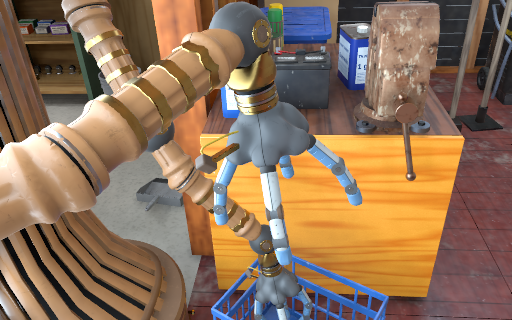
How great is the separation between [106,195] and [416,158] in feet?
5.312

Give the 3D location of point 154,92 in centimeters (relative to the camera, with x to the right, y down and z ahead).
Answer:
(-10.5, -7.0, 45.5)

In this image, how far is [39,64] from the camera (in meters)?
3.781

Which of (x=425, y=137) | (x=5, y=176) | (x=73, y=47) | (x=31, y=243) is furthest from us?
(x=73, y=47)

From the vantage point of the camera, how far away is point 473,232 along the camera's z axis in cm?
195.0

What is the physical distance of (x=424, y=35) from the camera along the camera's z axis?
3.708 feet

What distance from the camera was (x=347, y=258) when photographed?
5.088 feet

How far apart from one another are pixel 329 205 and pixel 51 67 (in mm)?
2991

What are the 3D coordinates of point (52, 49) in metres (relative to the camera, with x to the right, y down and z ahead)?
(-1.723, -0.935, 3.710)

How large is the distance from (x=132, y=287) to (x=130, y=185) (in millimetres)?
1142

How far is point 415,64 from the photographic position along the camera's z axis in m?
1.157

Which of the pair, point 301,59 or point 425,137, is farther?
point 301,59

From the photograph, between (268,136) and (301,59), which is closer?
(268,136)

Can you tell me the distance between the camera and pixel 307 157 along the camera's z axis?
134.5 centimetres

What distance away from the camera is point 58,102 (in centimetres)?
337.7

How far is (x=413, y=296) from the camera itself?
1.623m

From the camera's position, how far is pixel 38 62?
3.783 meters

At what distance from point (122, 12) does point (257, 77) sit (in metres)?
3.330

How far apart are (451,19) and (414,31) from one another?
8.636 feet

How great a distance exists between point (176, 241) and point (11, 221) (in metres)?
1.635

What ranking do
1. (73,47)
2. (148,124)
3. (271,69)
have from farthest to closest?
(73,47) → (271,69) → (148,124)

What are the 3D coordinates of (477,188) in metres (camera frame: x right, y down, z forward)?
(1.125, 0.145, 2.225)

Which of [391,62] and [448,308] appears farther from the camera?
[448,308]
